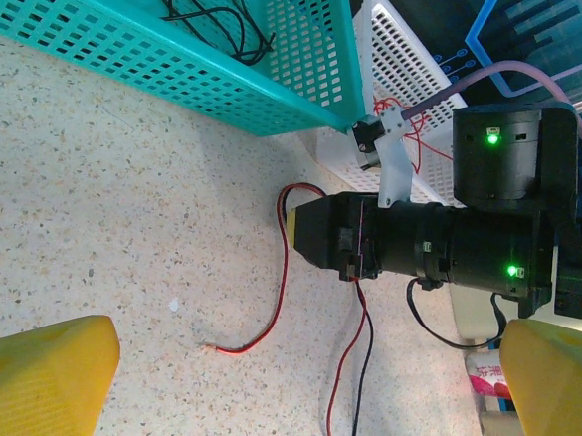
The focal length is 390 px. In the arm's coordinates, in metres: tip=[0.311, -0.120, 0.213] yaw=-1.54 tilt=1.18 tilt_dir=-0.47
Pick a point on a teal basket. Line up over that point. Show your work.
Teal basket: at (314, 90)
Where the gripper would land: (35, 366)
Gap right in the picture ≈ 0.156 m
Gap up in the picture ≈ 0.265 m
Picture right, in the arm's axes = (cos(yaw), sin(yaw)) = (cos(-1.54), sin(-1.54)) = (0.031, -1.000)
Picture up, in the arm's axes = (-sin(yaw), cos(yaw)) = (1.000, 0.031)
Move = gap right × picture right + gap up × picture up = 0.156 × (0.031, -1.000) + 0.265 × (1.000, 0.031) = (0.270, -0.148) m
Target = tip + move = (0.311, -0.120) + (0.270, -0.148) = (0.581, -0.268) m
Distance to move = √(0.270² + (-0.148)²) = 0.308 m
Already lined up (within 0.02 m)? 0.308 ≥ 0.02, so no
